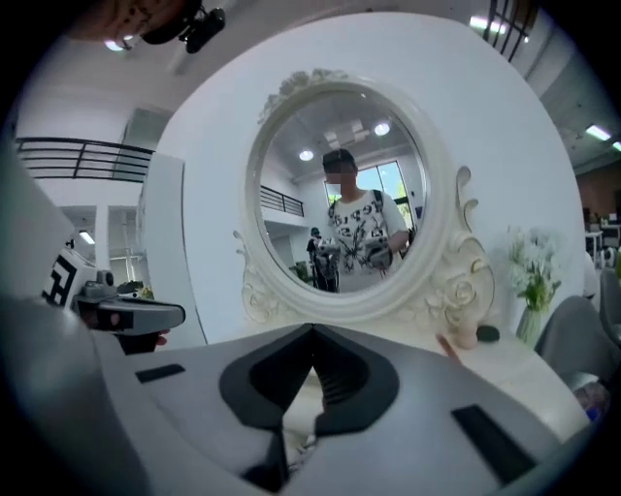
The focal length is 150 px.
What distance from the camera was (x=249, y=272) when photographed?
428mm

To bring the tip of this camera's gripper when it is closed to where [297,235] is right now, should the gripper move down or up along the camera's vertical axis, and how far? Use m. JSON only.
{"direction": "up", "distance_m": 0.090}

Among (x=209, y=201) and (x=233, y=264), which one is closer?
(x=233, y=264)

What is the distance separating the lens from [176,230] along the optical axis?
0.74 metres

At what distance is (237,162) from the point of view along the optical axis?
44.9 cm

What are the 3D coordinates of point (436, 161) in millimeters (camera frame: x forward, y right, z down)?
(197, 228, -162)

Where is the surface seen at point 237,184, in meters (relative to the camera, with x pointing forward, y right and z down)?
(0.454, -0.260, -0.227)

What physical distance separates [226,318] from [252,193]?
0.53 meters

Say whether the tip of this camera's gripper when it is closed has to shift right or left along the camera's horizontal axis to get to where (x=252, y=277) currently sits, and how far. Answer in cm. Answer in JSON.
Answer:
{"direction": "left", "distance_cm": 17.3}

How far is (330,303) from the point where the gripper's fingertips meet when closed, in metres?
0.23

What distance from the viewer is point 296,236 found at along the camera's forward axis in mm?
396

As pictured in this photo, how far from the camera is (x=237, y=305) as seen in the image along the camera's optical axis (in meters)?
0.50

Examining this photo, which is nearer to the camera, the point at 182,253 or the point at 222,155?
the point at 222,155

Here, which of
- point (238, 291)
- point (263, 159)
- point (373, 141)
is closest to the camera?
point (373, 141)

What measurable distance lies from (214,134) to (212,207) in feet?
1.33

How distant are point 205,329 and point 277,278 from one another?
795 millimetres

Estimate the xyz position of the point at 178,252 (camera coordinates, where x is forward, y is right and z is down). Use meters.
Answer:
(0.743, -0.854, 0.019)

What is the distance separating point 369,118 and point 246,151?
0.37 m

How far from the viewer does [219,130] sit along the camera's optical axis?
1.710 ft

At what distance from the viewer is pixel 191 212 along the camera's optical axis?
2.236 ft

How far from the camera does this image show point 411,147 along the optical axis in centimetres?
23.8

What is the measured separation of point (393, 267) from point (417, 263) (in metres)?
0.05

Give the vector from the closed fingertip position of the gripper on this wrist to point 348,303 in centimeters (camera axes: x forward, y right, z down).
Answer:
(19.1, 8.6, 6.3)

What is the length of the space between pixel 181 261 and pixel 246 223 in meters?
0.75

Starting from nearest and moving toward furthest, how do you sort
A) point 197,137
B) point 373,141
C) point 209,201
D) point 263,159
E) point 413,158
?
point 413,158
point 373,141
point 263,159
point 209,201
point 197,137

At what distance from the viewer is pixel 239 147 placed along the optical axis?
1.458 ft

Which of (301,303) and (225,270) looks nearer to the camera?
(301,303)
